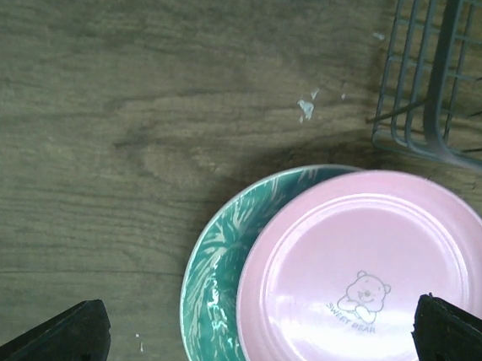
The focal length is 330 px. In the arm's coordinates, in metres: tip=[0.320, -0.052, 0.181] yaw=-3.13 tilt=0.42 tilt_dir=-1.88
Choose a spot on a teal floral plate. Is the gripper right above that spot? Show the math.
Teal floral plate: at (224, 243)
Going straight down, the gripper lands at: (232, 236)
Gap right in the image: about -0.005 m
Gap up in the image: about -0.005 m
Image right, in the arm's axes = (cos(yaw), sin(yaw)) = (cos(-3.13), sin(-3.13)) = (-1.000, -0.012)
Image up, in the arm's axes = (-sin(yaw), cos(yaw)) = (0.012, -1.000)
Move = gap right * image right + gap up * image up = -0.005 * (-1.000, -0.012) + (-0.005) * (0.012, -1.000) = (0.005, 0.005) m
Target = tip + move = (0.320, -0.052) + (0.005, 0.005) = (0.325, -0.047) m
Distance to move = sqrt(0.005^2 + 0.005^2) = 0.007 m
Lined up (within 0.02 m)? 0.007 < 0.02, so yes
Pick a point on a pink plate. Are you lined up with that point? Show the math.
Pink plate: at (338, 270)
Going straight down, the gripper lands at: (232, 236)
Gap right in the image: about 0.082 m
Gap up in the image: about -0.029 m
Image right, in the arm's axes = (cos(yaw), sin(yaw)) = (cos(-3.13), sin(-3.13)) = (-1.000, -0.012)
Image up, in the arm's axes = (-sin(yaw), cos(yaw)) = (0.012, -1.000)
Move = gap right * image right + gap up * image up = 0.082 * (-1.000, -0.012) + (-0.029) * (0.012, -1.000) = (-0.082, 0.028) m
Target = tip + move = (0.320, -0.052) + (-0.082, 0.028) = (0.238, -0.024) m
Distance to move = sqrt((-0.082)^2 + 0.028^2) = 0.087 m
Lined up (within 0.02 m)? 0.087 >= 0.02, so no
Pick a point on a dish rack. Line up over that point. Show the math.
Dish rack: at (452, 102)
Going straight down, the gripper lands at: (232, 236)
Gap right in the image: about 0.190 m
Gap up in the image: about 0.107 m
Image right, in the arm's axes = (cos(yaw), sin(yaw)) = (cos(-3.13), sin(-3.13)) = (-1.000, -0.012)
Image up, in the arm's axes = (-sin(yaw), cos(yaw)) = (0.012, -1.000)
Move = gap right * image right + gap up * image up = 0.190 * (-1.000, -0.012) + 0.107 * (0.012, -1.000) = (-0.189, -0.109) m
Target = tip + move = (0.320, -0.052) + (-0.189, -0.109) = (0.131, -0.161) m
Distance to move = sqrt((-0.189)^2 + (-0.109)^2) = 0.218 m
Lined up already (within 0.02 m)? 0.218 >= 0.02, so no
